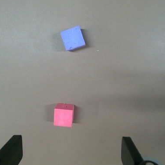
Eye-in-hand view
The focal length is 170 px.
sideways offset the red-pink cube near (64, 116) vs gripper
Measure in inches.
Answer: 2.0 in left, approximately.
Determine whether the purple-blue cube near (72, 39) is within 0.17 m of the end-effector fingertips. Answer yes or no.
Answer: No
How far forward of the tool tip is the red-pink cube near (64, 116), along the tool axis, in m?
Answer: Roughly 0.377 m ahead of the tips.
